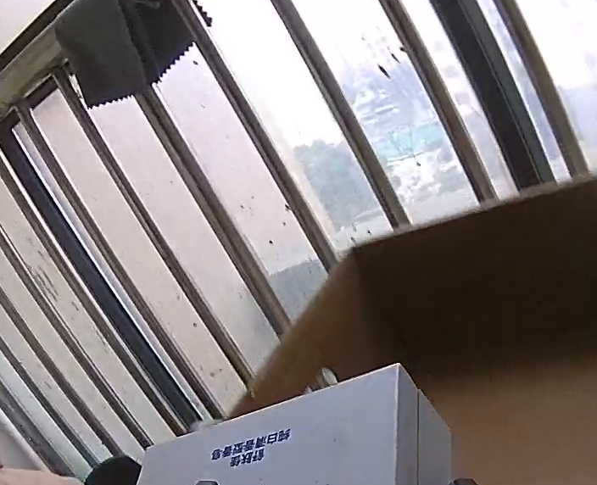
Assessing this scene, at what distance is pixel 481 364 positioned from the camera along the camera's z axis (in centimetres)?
45.5

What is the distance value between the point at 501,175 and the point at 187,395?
66.7 cm

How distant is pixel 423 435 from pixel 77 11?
79.4cm

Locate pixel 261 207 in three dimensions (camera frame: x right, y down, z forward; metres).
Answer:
(-0.050, -0.048, 0.863)

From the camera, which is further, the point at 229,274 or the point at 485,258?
the point at 229,274

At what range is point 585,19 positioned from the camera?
606 millimetres

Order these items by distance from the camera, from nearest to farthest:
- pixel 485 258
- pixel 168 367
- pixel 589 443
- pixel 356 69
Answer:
pixel 589 443, pixel 485 258, pixel 356 69, pixel 168 367

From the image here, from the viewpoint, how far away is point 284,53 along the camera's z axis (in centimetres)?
76.1

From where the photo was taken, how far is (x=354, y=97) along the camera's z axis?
75.6 cm

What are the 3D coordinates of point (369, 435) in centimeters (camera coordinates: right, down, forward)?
(1.5, 4.0, 12.8)

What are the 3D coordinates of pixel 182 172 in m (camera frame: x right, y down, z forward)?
(-0.157, -0.097, 0.853)

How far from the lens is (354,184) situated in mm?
801

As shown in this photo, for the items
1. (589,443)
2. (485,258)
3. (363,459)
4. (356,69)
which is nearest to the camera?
(363,459)

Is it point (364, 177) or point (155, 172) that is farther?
point (155, 172)

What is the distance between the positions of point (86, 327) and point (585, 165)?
86.9 centimetres

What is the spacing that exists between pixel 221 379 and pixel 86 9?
24.38 inches

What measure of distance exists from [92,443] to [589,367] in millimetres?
1141

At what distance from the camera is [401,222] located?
0.78 metres

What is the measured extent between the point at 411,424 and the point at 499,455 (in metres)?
0.26

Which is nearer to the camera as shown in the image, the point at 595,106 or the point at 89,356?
the point at 595,106

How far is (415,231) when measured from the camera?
463 millimetres

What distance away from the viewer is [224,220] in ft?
2.86

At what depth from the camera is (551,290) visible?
42.8cm
